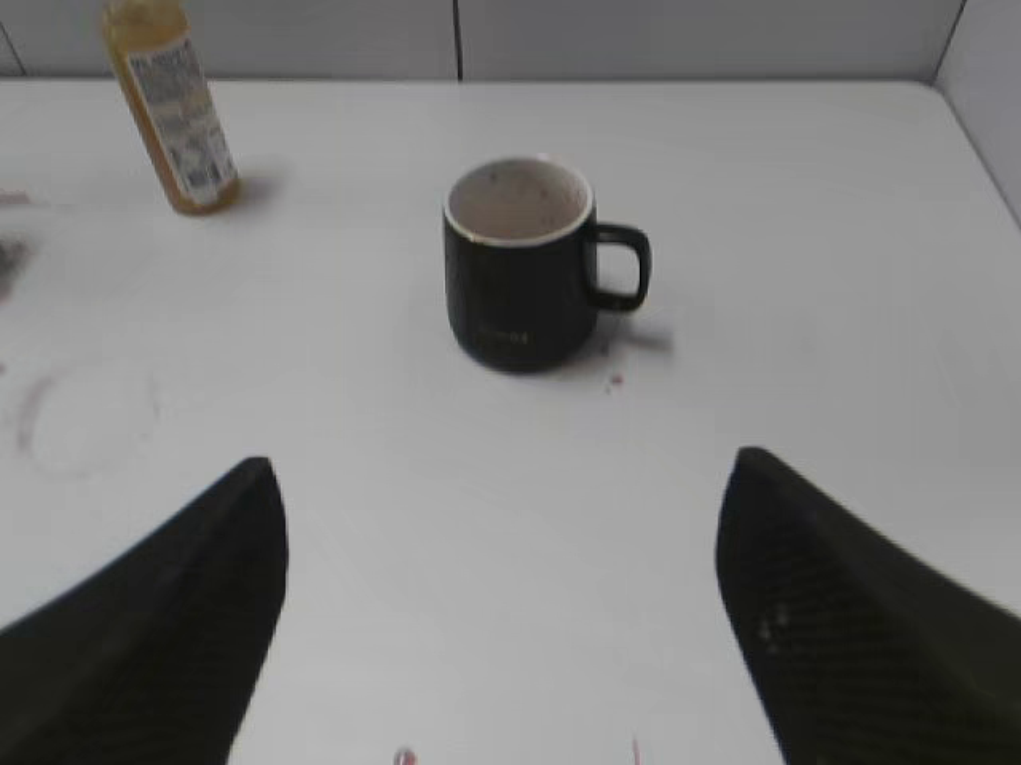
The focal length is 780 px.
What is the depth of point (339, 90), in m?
0.666
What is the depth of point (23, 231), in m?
0.548
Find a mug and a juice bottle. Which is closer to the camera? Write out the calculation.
Mug: pixel (516, 258), depth ≈ 38.9 cm
Juice bottle: pixel (157, 70), depth ≈ 48.0 cm
Compare the depths: 38.9 < 48.0
Closer: mug
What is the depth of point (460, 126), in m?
0.623
